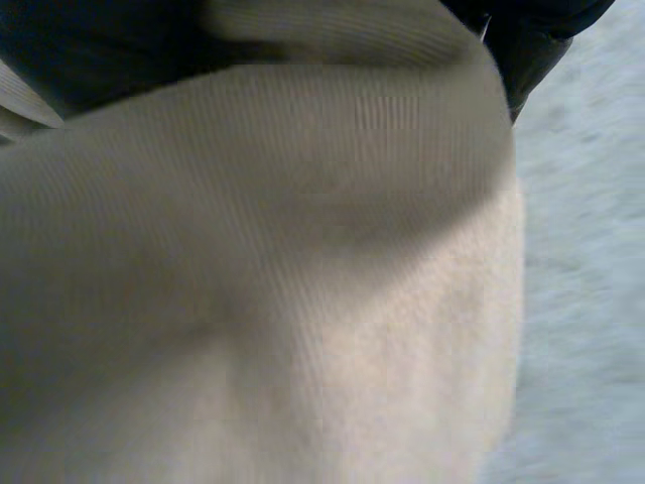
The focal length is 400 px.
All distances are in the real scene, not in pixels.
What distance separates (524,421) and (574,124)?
1.086ft

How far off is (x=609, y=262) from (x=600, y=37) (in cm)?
26.1

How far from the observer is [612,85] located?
0.44 m

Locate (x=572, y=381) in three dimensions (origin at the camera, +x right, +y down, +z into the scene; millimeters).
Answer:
(259, 146, 401)

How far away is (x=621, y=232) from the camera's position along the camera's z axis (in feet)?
1.35

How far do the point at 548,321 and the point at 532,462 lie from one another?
0.14 meters

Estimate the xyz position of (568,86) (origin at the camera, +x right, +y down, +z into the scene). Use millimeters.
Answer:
(289, -177, 455)

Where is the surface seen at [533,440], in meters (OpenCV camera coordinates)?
(0.220, 0.207, 0.404)

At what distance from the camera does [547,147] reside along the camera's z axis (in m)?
0.45

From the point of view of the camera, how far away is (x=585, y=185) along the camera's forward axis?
0.43 meters

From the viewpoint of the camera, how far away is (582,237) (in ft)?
1.39

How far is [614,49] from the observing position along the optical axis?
1.462 feet

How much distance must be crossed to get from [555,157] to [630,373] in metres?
0.23

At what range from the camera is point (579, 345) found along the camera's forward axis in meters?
0.41

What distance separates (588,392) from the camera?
39.5 centimetres

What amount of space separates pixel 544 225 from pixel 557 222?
0.044 ft

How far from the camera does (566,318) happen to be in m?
0.41

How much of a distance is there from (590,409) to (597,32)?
16.41 inches
